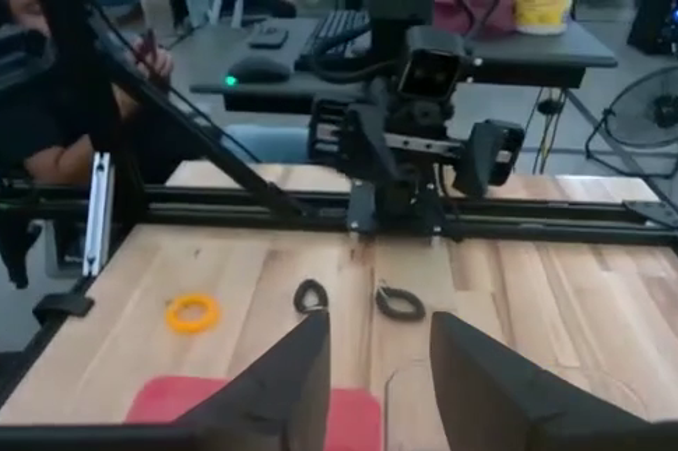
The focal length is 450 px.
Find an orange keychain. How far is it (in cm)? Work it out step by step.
Location: (192, 310)
Endpoints: (165, 314), (220, 314)
Span in pixels = 220 - 165 = 55 px
True span ≈ 6.0 cm
Depth = focal length × true span / span in pixels = 450 × 6.0 / 55 = 49.1 cm
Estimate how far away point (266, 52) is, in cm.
104.1
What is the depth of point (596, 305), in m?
0.51
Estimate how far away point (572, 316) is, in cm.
49.3
